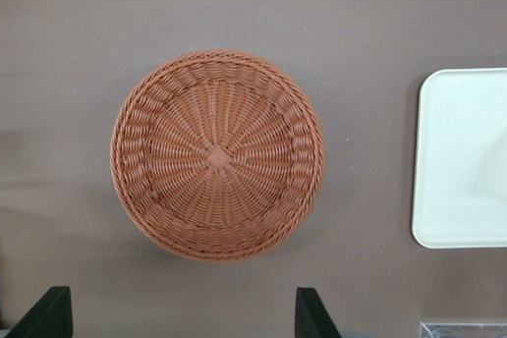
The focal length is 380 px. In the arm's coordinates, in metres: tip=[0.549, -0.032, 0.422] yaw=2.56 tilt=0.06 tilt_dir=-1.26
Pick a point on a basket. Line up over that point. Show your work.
Basket: pixel (218, 153)
Spot straight below the gripper: (217, 170)
Gap right in the picture ≈ 0.002 m
Gap up in the picture ≈ 0.025 m
Picture right, in the arm's axes = (cos(yaw), sin(yaw)) = (cos(2.56), sin(2.56)) = (-0.836, 0.549)
Picture up, in the arm's axes = (-sin(yaw), cos(yaw)) = (-0.549, -0.836)
Move = gap right × picture right + gap up × picture up = 0.002 × (-0.836, 0.549) + 0.025 × (-0.549, -0.836) = (-0.015, -0.020) m
Target = tip + move = (0.549, -0.032) + (-0.015, -0.020) = (0.534, -0.052) m
Length of the move = √((-0.015)² + (-0.020)²) = 0.025 m
Lined up before the move (within 0.02 m)? 0.025 ≥ 0.02, so no
